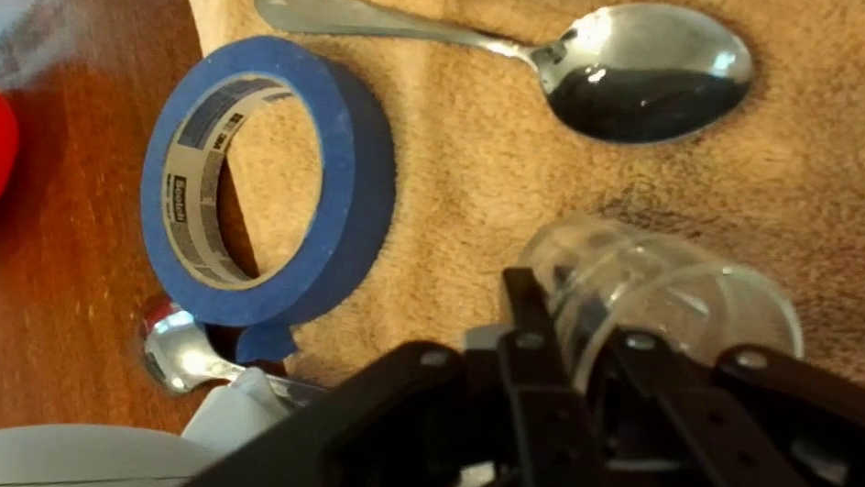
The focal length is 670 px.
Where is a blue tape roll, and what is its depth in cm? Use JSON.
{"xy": [257, 71], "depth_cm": 24.8}
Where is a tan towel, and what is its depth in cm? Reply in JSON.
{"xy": [837, 187], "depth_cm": 17.8}
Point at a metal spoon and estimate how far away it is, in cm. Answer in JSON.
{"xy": [184, 364], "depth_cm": 27.3}
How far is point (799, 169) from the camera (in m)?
0.183
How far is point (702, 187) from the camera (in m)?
0.195
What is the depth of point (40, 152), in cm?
36.0
